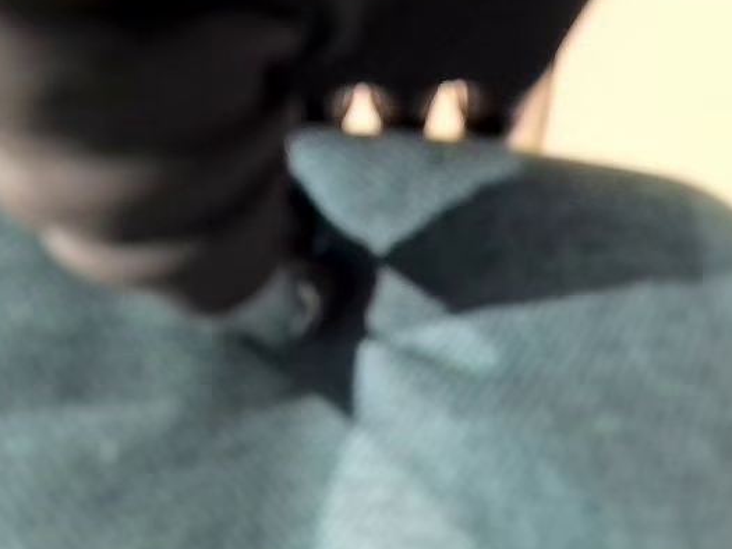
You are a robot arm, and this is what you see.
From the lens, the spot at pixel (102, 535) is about 70mm away.
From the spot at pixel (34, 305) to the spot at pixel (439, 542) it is 83mm.
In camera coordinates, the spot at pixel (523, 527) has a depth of 76mm.
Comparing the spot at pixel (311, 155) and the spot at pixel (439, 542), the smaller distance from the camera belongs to the spot at pixel (439, 542).
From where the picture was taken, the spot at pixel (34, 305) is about 77mm away.
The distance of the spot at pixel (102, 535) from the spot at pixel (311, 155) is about 79mm.
